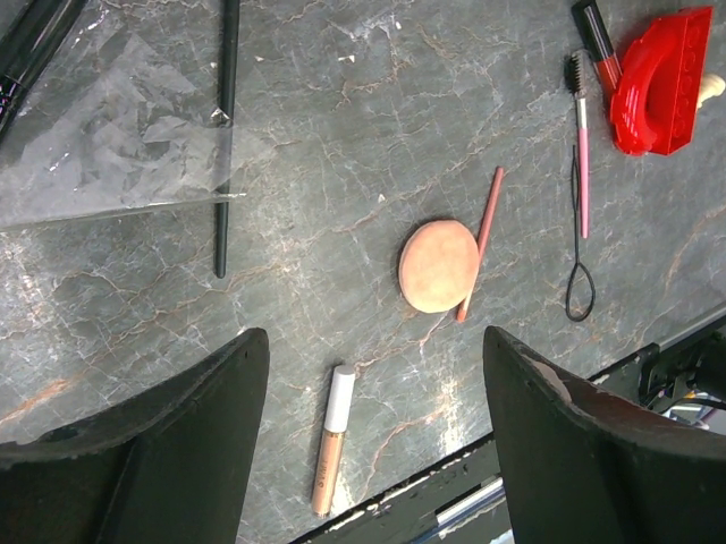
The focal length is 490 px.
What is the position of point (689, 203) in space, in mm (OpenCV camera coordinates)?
(295, -62, 430)

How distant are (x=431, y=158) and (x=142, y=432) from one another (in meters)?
0.242

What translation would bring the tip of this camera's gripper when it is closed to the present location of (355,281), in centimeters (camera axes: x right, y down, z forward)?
(-0.7, -1.4, 13.8)

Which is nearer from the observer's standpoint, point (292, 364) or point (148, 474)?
point (148, 474)

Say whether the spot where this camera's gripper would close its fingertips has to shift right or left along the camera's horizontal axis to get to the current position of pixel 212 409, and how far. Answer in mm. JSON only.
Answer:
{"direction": "left", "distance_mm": 33}

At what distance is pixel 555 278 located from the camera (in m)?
0.371

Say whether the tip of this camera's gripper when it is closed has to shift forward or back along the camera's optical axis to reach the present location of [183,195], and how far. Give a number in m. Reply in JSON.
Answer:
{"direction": "forward", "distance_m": 0.076}

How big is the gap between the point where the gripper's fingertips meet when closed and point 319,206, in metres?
0.127

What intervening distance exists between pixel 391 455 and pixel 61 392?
8.30 inches

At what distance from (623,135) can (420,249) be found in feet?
0.600

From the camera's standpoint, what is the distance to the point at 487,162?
0.305 metres

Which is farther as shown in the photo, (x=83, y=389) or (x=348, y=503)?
(x=348, y=503)

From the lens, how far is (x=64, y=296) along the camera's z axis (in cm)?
21.7

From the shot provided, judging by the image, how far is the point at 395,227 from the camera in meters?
0.288

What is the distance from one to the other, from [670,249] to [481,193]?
0.245m

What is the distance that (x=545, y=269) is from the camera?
1.189 feet

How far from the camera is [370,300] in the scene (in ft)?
0.970

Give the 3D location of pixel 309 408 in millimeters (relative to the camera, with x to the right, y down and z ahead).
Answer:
(-32, 83, 299)

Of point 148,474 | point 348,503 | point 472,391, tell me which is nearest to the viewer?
point 148,474

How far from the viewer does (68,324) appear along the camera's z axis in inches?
8.74

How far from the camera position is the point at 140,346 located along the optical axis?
0.240 m

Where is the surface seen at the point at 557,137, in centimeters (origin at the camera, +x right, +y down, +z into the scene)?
(13.2, -9.1, 32.8)

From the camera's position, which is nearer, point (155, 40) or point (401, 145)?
point (155, 40)

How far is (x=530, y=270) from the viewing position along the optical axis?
0.355 meters

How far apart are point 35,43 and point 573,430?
0.212 meters

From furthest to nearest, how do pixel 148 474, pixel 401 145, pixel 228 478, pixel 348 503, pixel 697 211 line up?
1. pixel 697 211
2. pixel 348 503
3. pixel 401 145
4. pixel 228 478
5. pixel 148 474

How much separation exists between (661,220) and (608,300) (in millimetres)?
86
